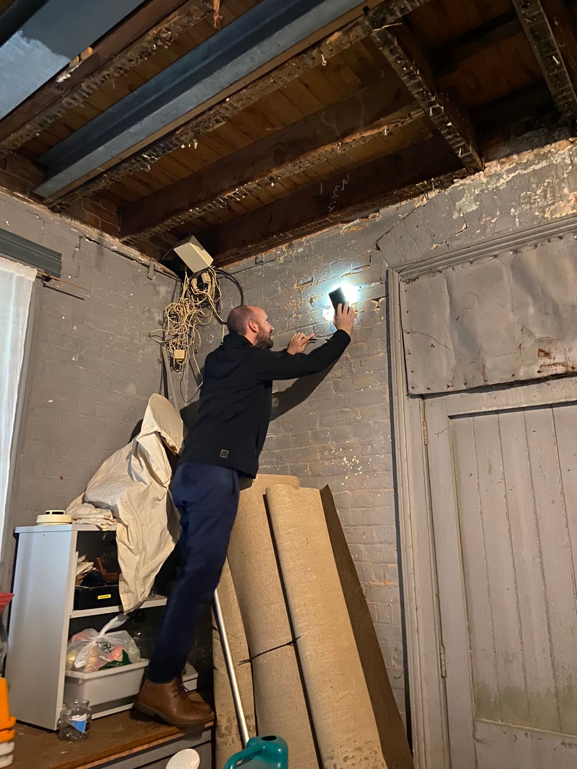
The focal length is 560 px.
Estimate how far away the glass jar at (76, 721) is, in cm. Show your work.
Endpoints: (74, 701), (74, 741)
True size ≈ 14.6 cm
Apparent size = 741 - 701 = 40 px
Depth = focal length × true size / apparent size = 560 × 14.6 / 40 = 204.4 cm
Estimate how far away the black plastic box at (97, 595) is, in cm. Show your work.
Endpoints: (73, 598), (119, 596)
True size ≈ 19.0 cm
Apparent size = √((119 - 73)² + (598 - 596)²) = 46 px
Depth = focal length × true size / apparent size = 560 × 19.0 / 46 = 231.3 cm
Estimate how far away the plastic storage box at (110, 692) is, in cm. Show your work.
Endpoints: (63, 695), (140, 684)
True size ≈ 31.2 cm
Apparent size = √((140 - 63)² + (695 - 684)²) = 78 px
Depth = focal length × true size / apparent size = 560 × 31.2 / 78 = 224.0 cm
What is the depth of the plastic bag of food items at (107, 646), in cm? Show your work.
Endpoints: (66, 666), (134, 642)
True size ≈ 30.0 cm
Apparent size = √((134 - 66)² + (666 - 642)²) = 72 px
Depth = focal length × true size / apparent size = 560 × 30.0 / 72 = 233.3 cm
